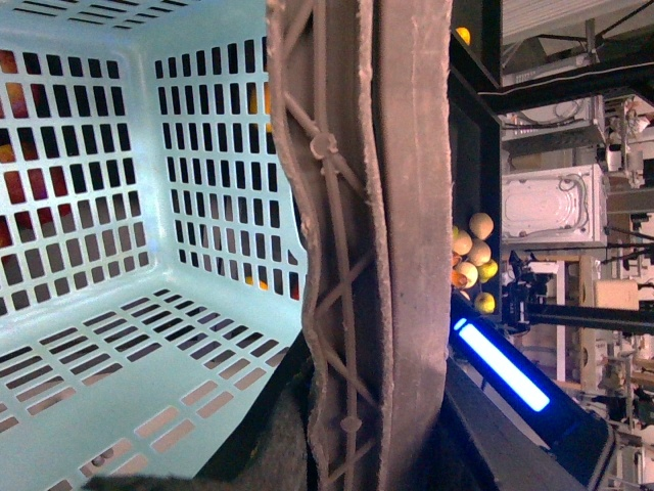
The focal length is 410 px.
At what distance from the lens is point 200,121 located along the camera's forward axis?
30.1cm

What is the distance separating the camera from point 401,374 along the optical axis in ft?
0.230

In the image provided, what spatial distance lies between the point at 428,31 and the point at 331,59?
0.67 inches

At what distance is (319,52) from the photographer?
2.61 inches

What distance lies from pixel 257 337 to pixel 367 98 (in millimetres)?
273

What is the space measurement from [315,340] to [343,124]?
3.7cm

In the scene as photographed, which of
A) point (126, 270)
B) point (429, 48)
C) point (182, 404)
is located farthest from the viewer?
point (126, 270)

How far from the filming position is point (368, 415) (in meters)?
0.072

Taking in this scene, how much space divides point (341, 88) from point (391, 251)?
2.9cm

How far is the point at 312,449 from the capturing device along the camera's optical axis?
0.236ft

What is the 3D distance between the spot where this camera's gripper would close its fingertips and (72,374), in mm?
239

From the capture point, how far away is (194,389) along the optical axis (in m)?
0.251

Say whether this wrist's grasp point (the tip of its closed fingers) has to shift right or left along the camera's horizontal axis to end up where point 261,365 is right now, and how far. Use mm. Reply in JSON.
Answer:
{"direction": "left", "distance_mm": 55}

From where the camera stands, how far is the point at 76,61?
0.909 feet

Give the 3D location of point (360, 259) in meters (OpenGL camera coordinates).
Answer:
(0.006, -0.002, -0.071)

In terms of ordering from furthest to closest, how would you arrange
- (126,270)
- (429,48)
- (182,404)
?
(126,270) > (182,404) > (429,48)

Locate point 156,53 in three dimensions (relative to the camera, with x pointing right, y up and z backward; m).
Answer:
(-0.122, 0.142, -0.293)

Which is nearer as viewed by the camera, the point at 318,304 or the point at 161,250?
the point at 318,304

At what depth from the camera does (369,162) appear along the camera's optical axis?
2.66 inches

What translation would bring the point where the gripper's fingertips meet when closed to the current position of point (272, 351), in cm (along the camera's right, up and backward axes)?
(-4.9, -5.4, -19.1)

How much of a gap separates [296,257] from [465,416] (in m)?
0.225

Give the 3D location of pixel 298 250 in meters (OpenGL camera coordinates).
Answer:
(-0.019, 0.000, -0.286)

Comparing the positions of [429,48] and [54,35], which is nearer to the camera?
[429,48]

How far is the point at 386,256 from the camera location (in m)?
0.069

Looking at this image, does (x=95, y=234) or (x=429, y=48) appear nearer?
(x=429, y=48)

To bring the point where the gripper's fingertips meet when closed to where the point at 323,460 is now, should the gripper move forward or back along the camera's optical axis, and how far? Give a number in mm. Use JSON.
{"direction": "back", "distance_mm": 30}
